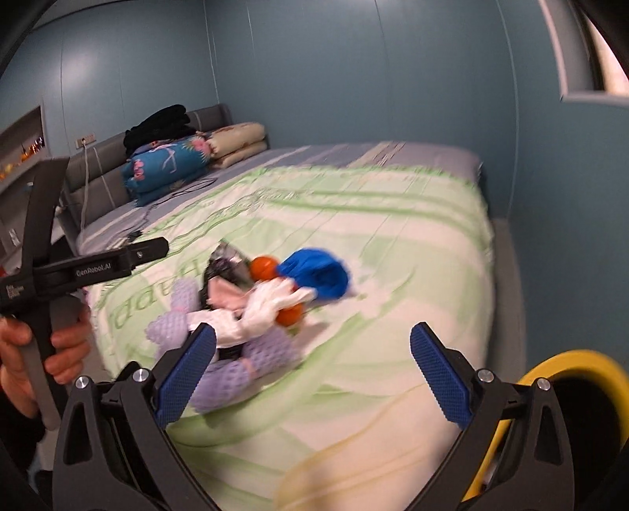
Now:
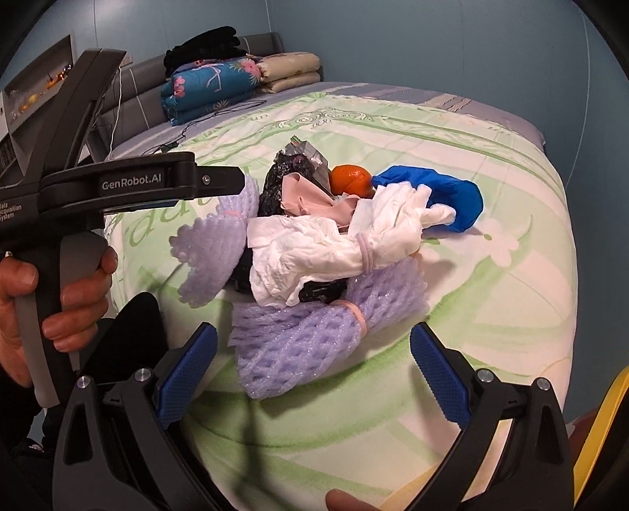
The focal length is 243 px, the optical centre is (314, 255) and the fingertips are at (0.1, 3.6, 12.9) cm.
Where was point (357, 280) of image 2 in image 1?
[246, 345]
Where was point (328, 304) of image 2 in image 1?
[235, 359]
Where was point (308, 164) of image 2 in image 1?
[228, 265]
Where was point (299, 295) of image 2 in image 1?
[220, 355]
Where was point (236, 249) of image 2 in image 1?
[181, 332]
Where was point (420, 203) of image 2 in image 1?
[280, 294]
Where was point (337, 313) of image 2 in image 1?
[235, 364]
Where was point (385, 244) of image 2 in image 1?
[249, 325]
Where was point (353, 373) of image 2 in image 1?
[254, 398]
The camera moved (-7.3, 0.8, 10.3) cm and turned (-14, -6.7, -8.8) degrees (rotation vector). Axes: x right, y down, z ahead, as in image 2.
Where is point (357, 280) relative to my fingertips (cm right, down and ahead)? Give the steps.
In image 1: (246, 345)
Lens distortion: too large to triangulate
Depth by eye ≈ 13.9 cm
Right of the camera = (x − centre x) × depth / focal length = (357 − 314) × 13.9 / 243 = 2.5 cm
Down from the camera = (y − centre y) × depth / focal length = (280 − 255) × 13.9 / 243 = 1.4 cm
From the fingertips = (right, down, depth) − fingertips = (2.5, 1.4, 13.9) − (0.1, 3.6, 12.9) = (2.4, -2.2, 1.0) cm
Between the fingers? no
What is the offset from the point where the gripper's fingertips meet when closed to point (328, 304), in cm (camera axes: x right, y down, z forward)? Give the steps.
In image 1: (235, 359)
Lens distortion: too large to triangulate
Depth by eye ≈ 14.4 cm
Right of the camera = (x − centre x) × depth / focal length = (328 − 314) × 14.4 / 243 = 0.8 cm
Down from the camera = (y − centre y) × depth / focal length = (304 − 255) × 14.4 / 243 = 2.9 cm
From the fingertips = (right, down, depth) − fingertips = (0.8, 2.9, 14.4) − (0.1, 3.6, 12.9) = (0.7, -0.7, 1.5) cm
Between the fingers? no
